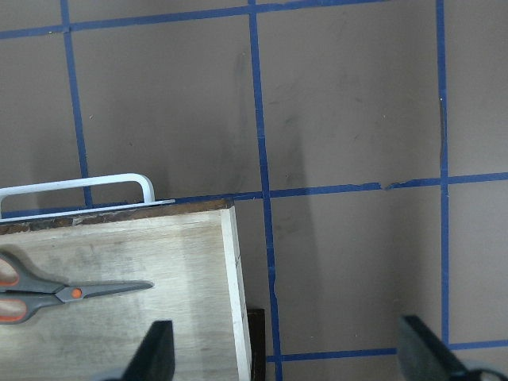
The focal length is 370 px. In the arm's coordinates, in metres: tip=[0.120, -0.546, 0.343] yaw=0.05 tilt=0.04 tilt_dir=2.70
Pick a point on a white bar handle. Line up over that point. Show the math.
White bar handle: at (148, 198)
Spot straight below the gripper: (274, 214)
Gap right in the image ≈ -0.125 m
Gap up in the image ≈ 0.038 m
Image right, in the arm's axes = (cos(yaw), sin(yaw)) = (cos(0.05), sin(0.05)) = (0.999, 0.050)
Image up, in the arm's axes = (-sin(yaw), cos(yaw)) = (-0.050, 0.999)
Move = gap right × image right + gap up × image up = -0.125 × (0.999, 0.050) + 0.038 × (-0.050, 0.999) = (-0.127, 0.032) m
Target = tip + move = (0.120, -0.546) + (-0.127, 0.032) = (-0.007, -0.514) m
Length of the move = √((-0.127)² + 0.032²) = 0.131 m
Lined up before moving (within 0.02 m)? 0.131 ≥ 0.02, so no
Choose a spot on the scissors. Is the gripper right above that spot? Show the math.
Scissors: at (25, 293)
Spot straight below the gripper: (274, 214)
Gap right in the image ≈ -0.273 m
Gap up in the image ≈ -0.065 m
Image right, in the arm's axes = (cos(yaw), sin(yaw)) = (cos(0.05), sin(0.05)) = (0.999, 0.050)
Image up, in the arm's axes = (-sin(yaw), cos(yaw)) = (-0.050, 0.999)
Move = gap right × image right + gap up × image up = -0.273 × (0.999, 0.050) + (-0.065) × (-0.050, 0.999) = (-0.269, -0.079) m
Target = tip + move = (0.120, -0.546) + (-0.269, -0.079) = (-0.149, -0.625) m
Length of the move = √((-0.269)² + (-0.079)²) = 0.280 m
Lined up (within 0.02 m)? 0.280 ≥ 0.02, so no
